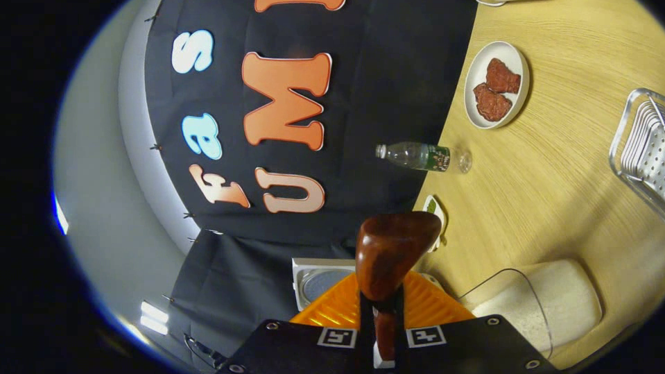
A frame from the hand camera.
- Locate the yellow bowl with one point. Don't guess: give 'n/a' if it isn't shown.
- n/a
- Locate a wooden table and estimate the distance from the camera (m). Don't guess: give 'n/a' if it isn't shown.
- (557, 191), 0.18 m
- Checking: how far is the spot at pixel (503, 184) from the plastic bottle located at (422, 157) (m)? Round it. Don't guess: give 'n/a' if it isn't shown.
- 0.18 m
